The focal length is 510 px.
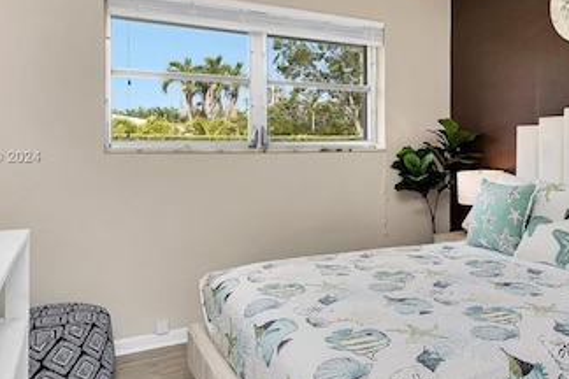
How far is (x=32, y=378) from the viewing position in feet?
8.68

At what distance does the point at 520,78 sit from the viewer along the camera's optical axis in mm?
3477

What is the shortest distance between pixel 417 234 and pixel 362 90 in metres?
1.29

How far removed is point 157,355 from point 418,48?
2961 mm

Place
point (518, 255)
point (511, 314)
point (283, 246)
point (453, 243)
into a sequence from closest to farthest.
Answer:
1. point (511, 314)
2. point (518, 255)
3. point (453, 243)
4. point (283, 246)

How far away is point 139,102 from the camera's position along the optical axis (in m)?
3.45

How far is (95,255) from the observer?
332 centimetres

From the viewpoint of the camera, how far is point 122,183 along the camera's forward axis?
11.0 feet

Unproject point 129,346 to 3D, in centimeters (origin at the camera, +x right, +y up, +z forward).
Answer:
(-90, -94, 339)

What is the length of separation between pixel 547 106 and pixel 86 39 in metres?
3.00

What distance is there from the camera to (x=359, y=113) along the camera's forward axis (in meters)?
4.04

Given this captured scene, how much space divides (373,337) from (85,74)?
2.47 m

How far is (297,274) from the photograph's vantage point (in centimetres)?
237

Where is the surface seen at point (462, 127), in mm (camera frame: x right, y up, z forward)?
(1518, 530, 4083)

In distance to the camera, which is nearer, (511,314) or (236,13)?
(511,314)

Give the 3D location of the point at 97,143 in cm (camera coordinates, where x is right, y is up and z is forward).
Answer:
(-108, 29, 330)

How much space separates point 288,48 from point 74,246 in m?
1.91

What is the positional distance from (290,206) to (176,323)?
1.06m

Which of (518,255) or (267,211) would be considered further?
(267,211)

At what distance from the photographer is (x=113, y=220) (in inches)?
132

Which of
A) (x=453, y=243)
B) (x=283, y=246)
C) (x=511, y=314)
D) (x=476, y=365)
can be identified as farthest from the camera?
(x=283, y=246)

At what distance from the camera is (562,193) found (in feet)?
8.90

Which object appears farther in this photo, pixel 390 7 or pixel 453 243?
pixel 390 7
